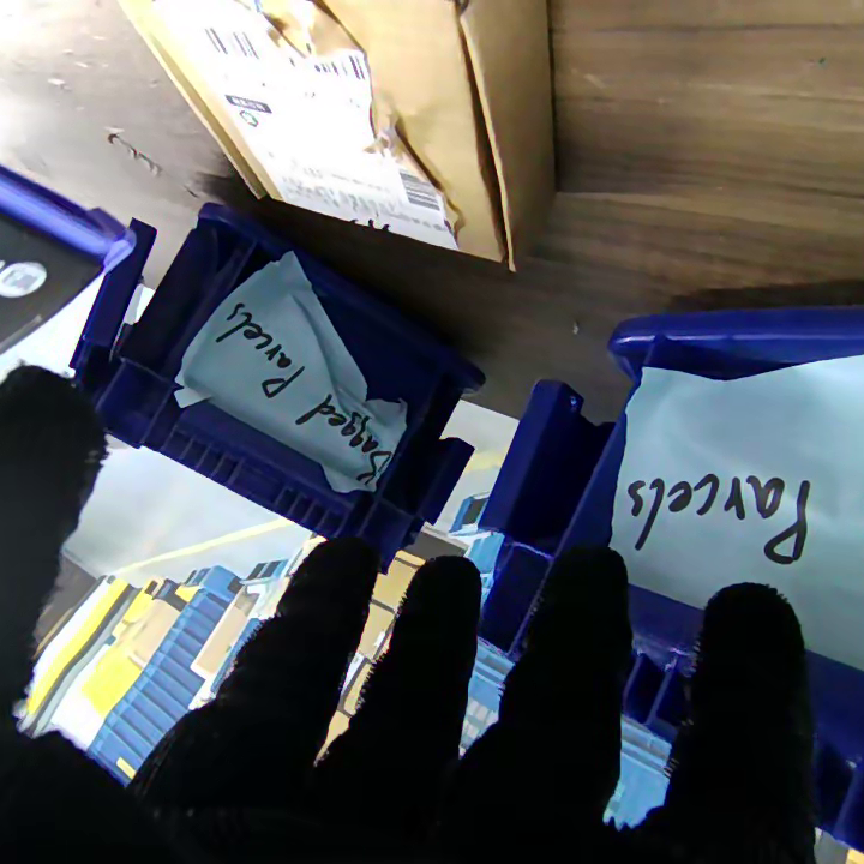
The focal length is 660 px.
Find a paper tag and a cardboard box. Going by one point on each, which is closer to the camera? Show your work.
Paper tag: at (270, 367), depth ≈ 36.1 cm
Cardboard box: at (371, 103), depth ≈ 17.1 cm
Comparison: 17.1 < 36.1
Answer: cardboard box
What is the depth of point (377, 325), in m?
0.366
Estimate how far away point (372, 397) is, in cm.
38.0
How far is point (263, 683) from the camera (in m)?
0.110
